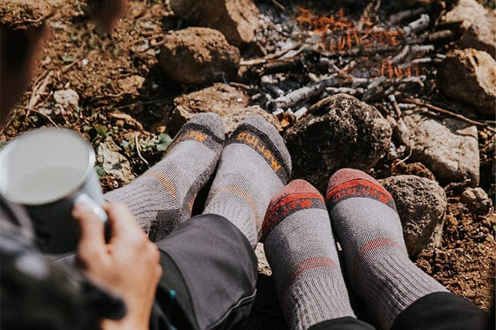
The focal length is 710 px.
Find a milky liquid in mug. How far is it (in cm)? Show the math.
Position in the image: (45, 185)
Edges: (9, 195), (83, 175)
Size in the image = √((83 - 9)² + (195 - 175)²) = 77 px
Actual size ≈ 7.1 cm
Distance from the camera = focal length · actual size / size in the image = 710 · 7.1 / 77 = 65.5 cm
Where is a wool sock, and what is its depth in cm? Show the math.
Position in the image: (248, 175)
Edges: (235, 225), (264, 119)
Size in the image = √((264 - 235)² + (225 - 119)²) = 110 px
Actual size ≈ 17.1 cm
Distance from the camera = focal length · actual size / size in the image = 710 · 17.1 / 110 = 110.4 cm
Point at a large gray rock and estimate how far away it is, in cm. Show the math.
Position in the image: (216, 105)
Edges: (175, 106), (278, 121)
Size in the image = √((278 - 175)² + (121 - 106)²) = 104 px
Actual size ≈ 17.6 cm
Distance from the camera = focal length · actual size / size in the image = 710 · 17.6 / 104 = 120.2 cm
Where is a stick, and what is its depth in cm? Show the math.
Position in the image: (304, 93)
Edges: (276, 105), (336, 78)
Size in the image = √((336 - 276)² + (105 - 78)²) = 66 px
Actual size ≈ 11.3 cm
Distance from the camera = focal length · actual size / size in the image = 710 · 11.3 / 66 = 121.6 cm
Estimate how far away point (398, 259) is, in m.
0.965
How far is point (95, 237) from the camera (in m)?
0.667
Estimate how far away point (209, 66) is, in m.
1.213
